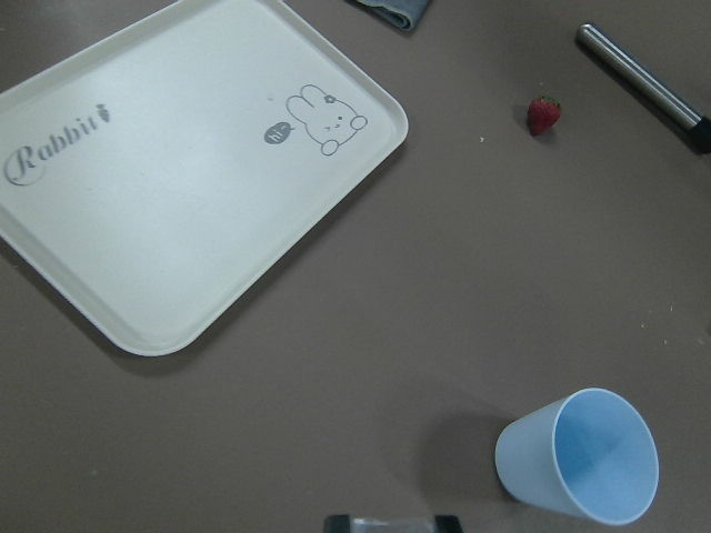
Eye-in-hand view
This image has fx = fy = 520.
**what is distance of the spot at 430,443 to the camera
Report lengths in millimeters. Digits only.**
365

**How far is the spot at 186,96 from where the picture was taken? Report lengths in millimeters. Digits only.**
415

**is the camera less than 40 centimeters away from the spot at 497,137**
No.

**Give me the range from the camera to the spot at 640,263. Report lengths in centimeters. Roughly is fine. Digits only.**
49

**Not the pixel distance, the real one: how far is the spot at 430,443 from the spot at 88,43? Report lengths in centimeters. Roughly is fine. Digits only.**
40

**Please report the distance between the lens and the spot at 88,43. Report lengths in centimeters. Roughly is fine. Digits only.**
41

